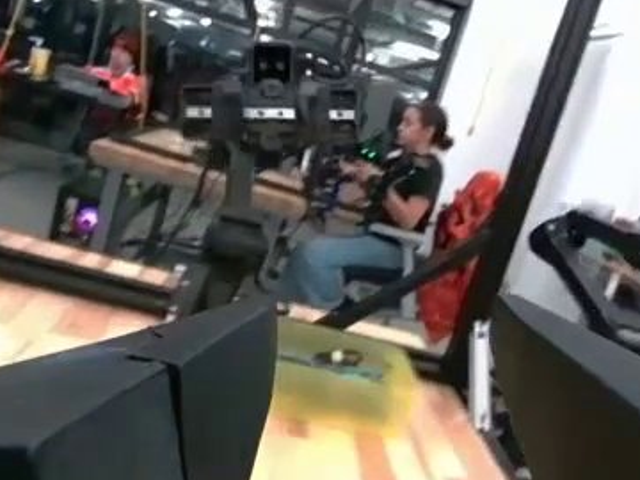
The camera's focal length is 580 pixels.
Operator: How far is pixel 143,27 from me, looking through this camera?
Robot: About 444.9 centimeters.
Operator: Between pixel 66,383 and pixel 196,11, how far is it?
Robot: About 494.2 centimeters.
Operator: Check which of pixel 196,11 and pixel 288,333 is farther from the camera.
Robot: Pixel 196,11.
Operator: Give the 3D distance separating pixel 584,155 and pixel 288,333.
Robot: About 396.6 centimeters.
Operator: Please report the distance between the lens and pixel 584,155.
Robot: About 410.3 centimeters.
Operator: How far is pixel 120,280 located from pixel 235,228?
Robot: About 20.2 centimeters.
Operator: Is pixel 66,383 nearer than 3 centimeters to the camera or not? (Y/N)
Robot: N.
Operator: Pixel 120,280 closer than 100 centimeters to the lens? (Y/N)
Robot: Y.
